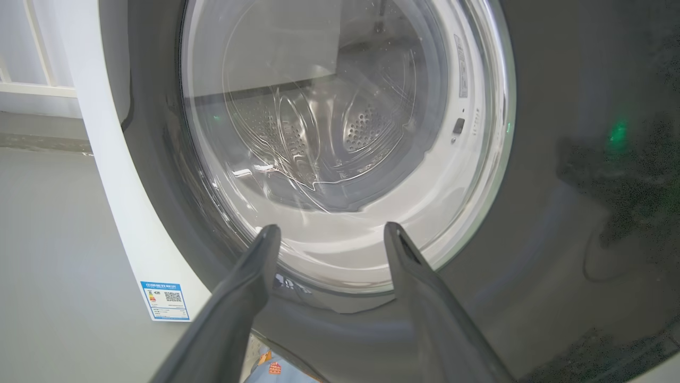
Prompt: The spot at pixel 59,210 is further than the blue sticker located at 166,300 by how much?
Response: 10.5 inches

Prompt: The spot at pixel 53,114 is further than the spot at pixel 82,254 by how much?
Response: 18.7 inches

Prompt: The spot at pixel 76,269 is further than the spot at pixel 101,91 by how much?
Response: 11.4 inches

Prompt: The machine located at 115,175 is further than the spot at pixel 108,22 by how much?
Response: 4.1 inches

